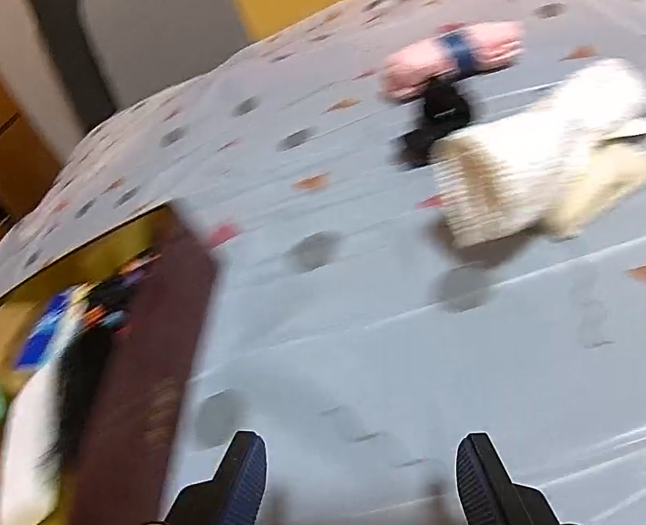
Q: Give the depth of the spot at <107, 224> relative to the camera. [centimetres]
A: Roughly 48.1 centimetres
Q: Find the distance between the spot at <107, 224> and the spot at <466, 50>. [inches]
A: Roughly 15.3 inches
